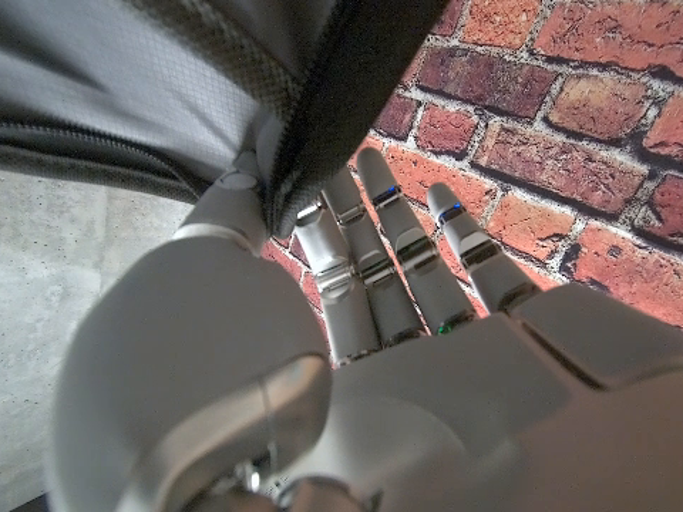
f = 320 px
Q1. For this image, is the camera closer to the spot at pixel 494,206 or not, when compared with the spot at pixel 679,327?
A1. no

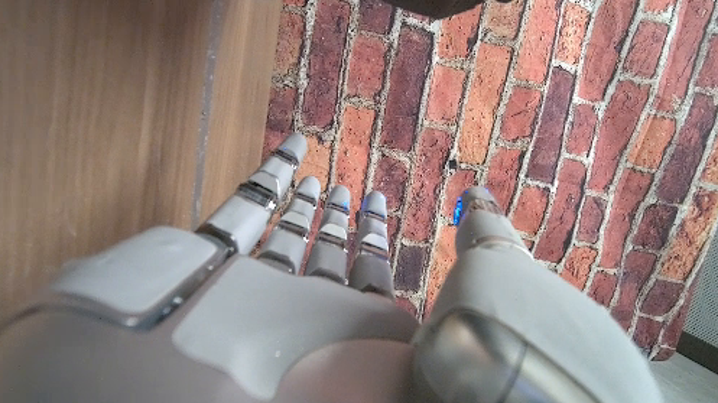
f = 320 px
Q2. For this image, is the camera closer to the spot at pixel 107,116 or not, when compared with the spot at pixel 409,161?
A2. yes

